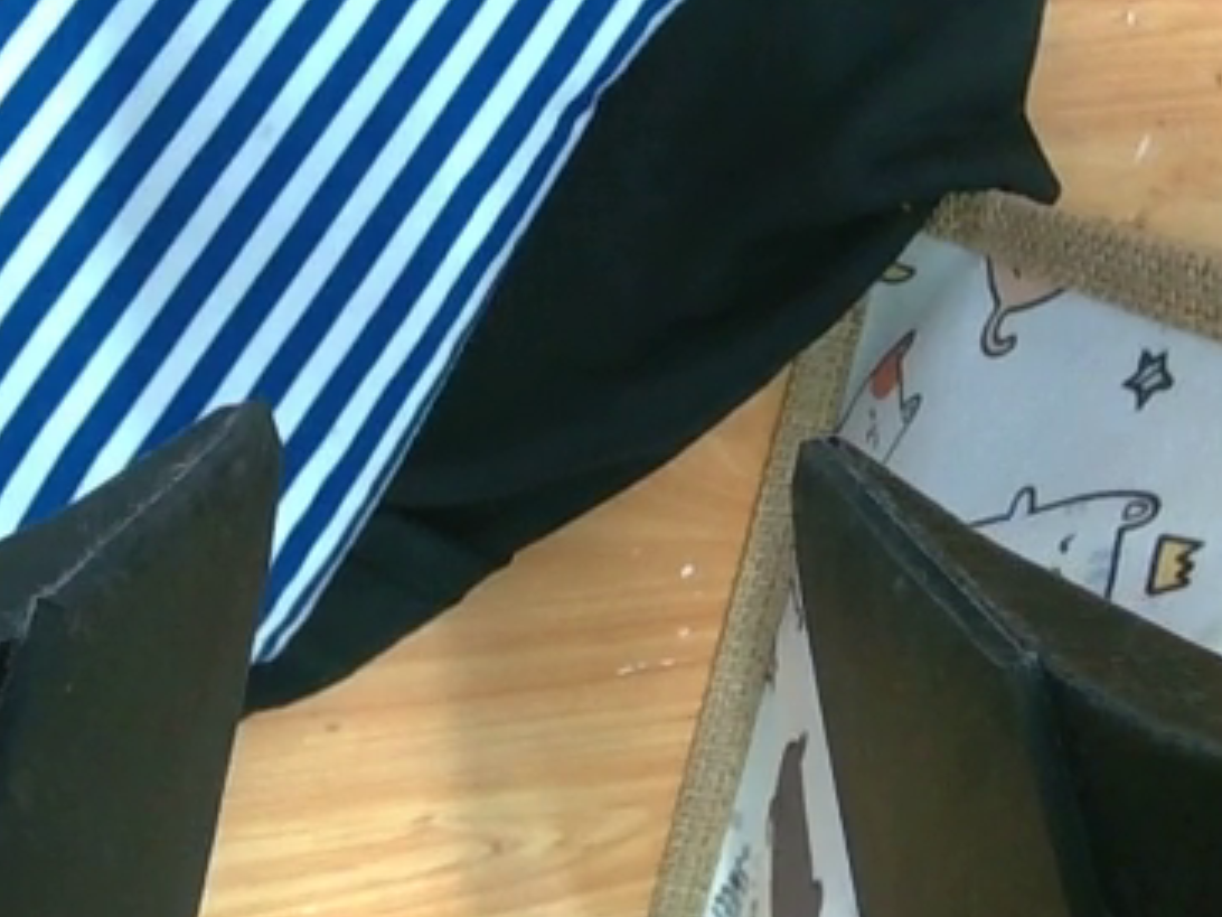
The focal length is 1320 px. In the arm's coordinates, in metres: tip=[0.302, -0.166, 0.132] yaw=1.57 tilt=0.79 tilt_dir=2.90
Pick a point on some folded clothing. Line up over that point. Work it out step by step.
Folded clothing: pixel (115, 11)
Spot straight below the gripper: (429, 346)
Error right in the image ≈ -0.050 m
Error up in the image ≈ 0.053 m
Image right, in the arm's axes = (cos(yaw), sin(yaw)) = (cos(1.57), sin(1.57)) = (0.001, 1.000)
Image up, in the arm's axes = (-sin(yaw), cos(yaw)) = (-1.000, 0.001)
Move = error right · image right + error up · image up = -0.050 · (0.001, 1.000) + 0.053 · (-1.000, 0.001) = (-0.053, -0.050) m
New position = tip + move = (0.302, -0.166) + (-0.053, -0.050) = (0.249, -0.216) m
Length of the move = √((-0.053)² + (-0.050)²) = 0.073 m
Lined up already (within 0.02 m)? 0.073 ≥ 0.02, so no
